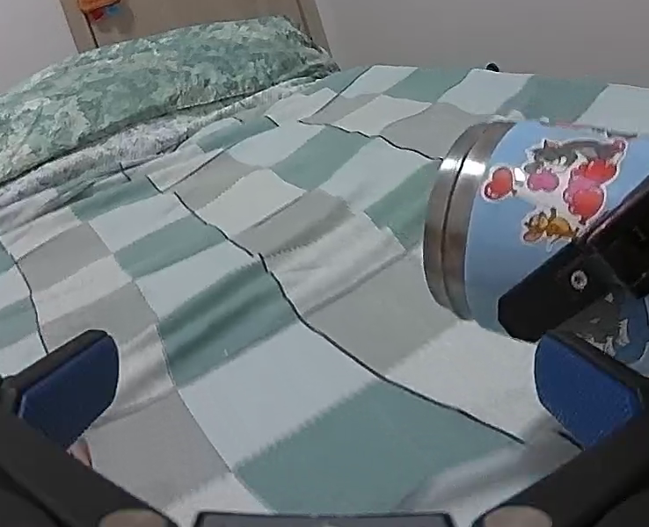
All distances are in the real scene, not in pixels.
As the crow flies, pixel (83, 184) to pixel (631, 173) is 0.78 m.
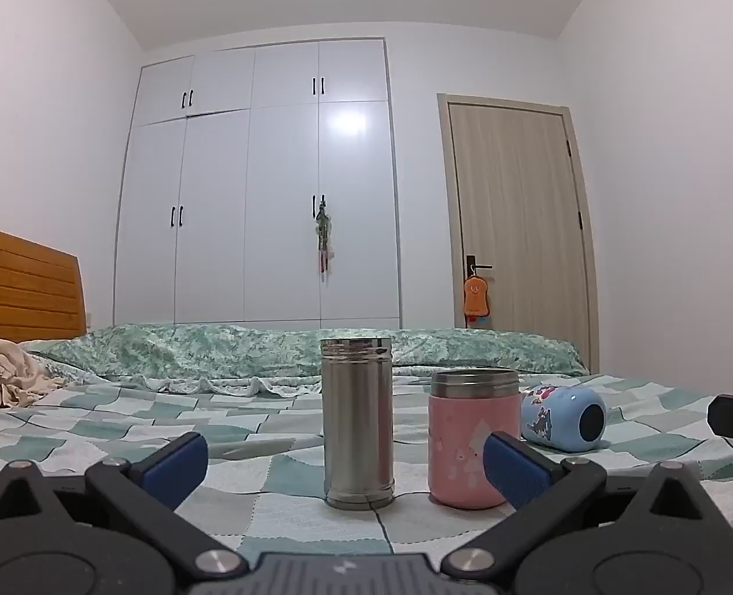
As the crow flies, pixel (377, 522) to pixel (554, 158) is 2.68 m.
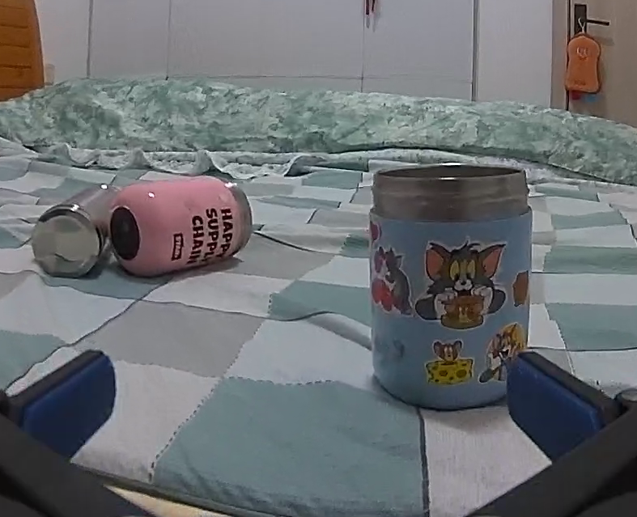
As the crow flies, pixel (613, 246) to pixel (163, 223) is 0.46 m.
